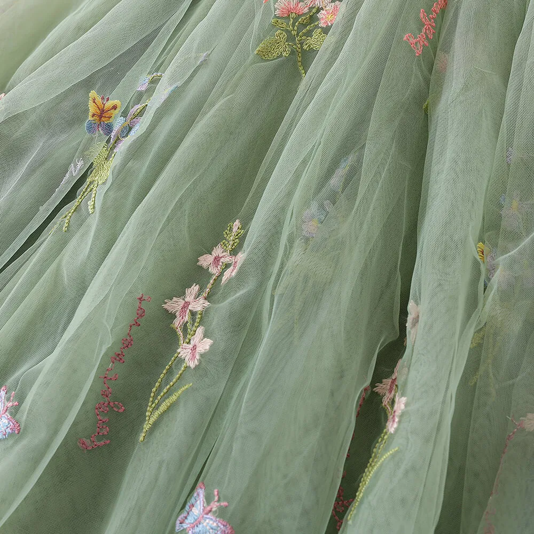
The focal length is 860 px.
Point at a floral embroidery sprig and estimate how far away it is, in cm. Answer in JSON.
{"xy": [194, 328], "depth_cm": 47.0}
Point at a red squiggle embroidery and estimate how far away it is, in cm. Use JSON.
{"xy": [108, 390], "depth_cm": 46.6}
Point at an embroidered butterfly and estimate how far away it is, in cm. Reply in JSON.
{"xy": [101, 114], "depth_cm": 56.7}
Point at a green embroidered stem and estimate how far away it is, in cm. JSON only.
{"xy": [162, 410], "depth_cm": 45.5}
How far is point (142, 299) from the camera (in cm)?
48.0
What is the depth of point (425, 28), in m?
0.52
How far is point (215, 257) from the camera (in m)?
0.49
